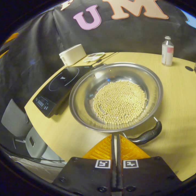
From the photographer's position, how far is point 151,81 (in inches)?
8.72

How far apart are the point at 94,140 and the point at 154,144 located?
160 millimetres

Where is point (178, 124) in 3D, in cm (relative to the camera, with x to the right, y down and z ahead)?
(21.5, 8.4, 15.4)

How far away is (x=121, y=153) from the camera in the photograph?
0.084 m

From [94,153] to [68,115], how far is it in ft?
0.838

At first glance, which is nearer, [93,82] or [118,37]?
[93,82]

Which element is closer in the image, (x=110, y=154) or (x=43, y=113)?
(x=110, y=154)

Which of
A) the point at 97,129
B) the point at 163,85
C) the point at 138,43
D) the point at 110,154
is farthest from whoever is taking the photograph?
the point at 138,43

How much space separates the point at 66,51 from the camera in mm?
568

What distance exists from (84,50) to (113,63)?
59.8 centimetres

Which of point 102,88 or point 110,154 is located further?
point 102,88

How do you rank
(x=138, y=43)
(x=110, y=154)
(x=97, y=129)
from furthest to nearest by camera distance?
(x=138, y=43) > (x=97, y=129) > (x=110, y=154)

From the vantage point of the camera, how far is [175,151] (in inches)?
4.31

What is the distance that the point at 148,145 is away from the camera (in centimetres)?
15.9

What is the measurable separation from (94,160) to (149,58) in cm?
58.1

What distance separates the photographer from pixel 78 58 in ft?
2.213

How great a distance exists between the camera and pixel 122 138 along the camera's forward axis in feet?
0.405

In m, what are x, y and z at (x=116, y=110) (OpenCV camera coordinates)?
(0.055, 0.044, 0.259)

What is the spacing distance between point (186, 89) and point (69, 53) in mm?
782

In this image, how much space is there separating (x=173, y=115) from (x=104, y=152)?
0.746ft

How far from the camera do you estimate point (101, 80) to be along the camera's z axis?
33.5 centimetres

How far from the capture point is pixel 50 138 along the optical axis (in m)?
0.271

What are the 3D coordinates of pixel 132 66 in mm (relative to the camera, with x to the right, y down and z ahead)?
(115, -127, 269)
